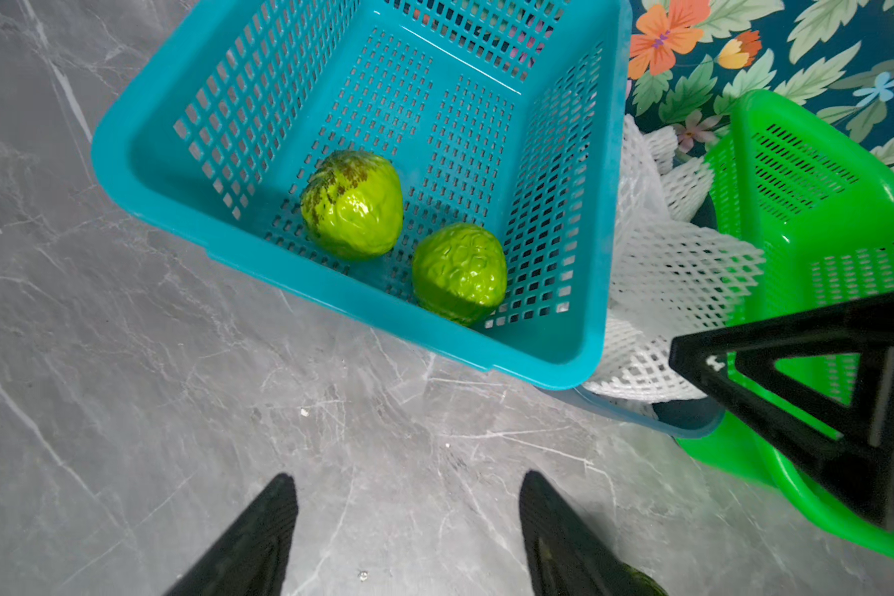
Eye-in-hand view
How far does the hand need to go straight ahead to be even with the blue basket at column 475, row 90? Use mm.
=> 351 millimetres
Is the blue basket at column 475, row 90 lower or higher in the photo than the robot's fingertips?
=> Higher
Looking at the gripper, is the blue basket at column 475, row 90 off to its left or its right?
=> Right
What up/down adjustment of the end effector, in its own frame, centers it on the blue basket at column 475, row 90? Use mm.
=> 115 millimetres up
